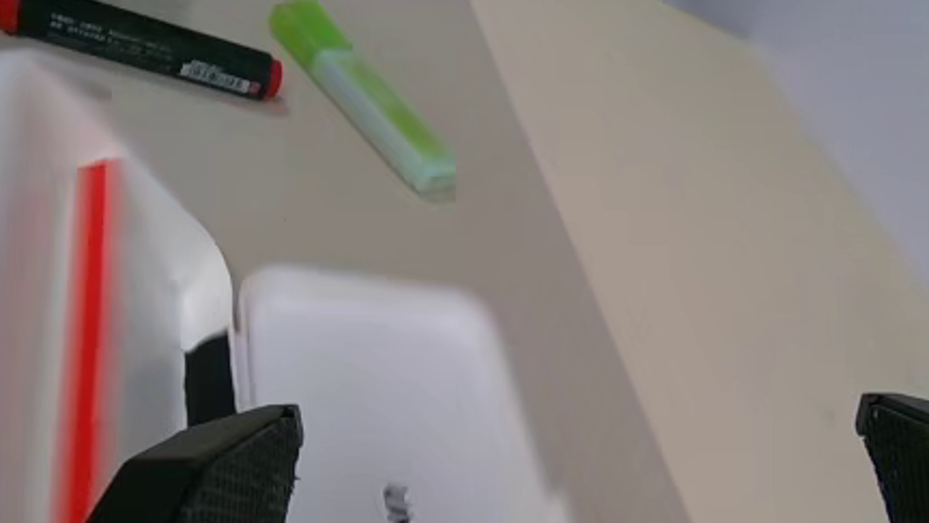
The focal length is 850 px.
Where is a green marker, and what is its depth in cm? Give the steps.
Position in the image: (302, 26)
Endpoints: (282, 4), (448, 190)
Size in the image = √((448 - 282)² + (190 - 4)²) = 249 px
Physical size ≈ 11.1 cm
Distance from the camera = focal length · physical size / size in the image = 850 · 11.1 / 249 = 37.9 cm
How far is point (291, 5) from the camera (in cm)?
37.7
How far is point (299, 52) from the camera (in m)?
0.371
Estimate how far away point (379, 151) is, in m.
0.368
